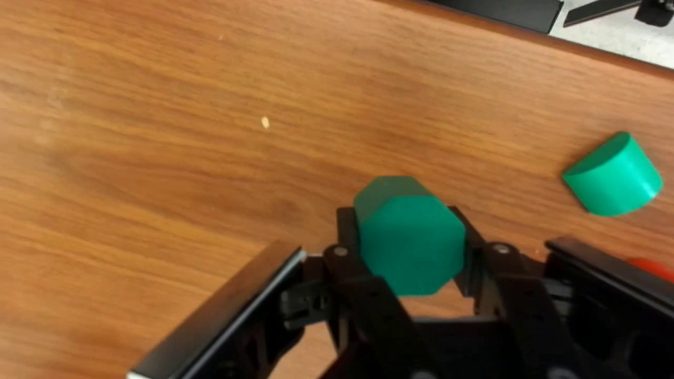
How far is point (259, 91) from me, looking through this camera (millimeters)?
216 millimeters
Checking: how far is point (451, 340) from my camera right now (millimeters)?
91 millimeters
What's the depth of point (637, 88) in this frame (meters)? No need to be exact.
0.20 meters
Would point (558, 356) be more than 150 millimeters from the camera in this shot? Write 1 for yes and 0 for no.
0
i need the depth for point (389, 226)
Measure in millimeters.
149 millimeters
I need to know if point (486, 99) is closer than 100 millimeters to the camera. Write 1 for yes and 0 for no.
0
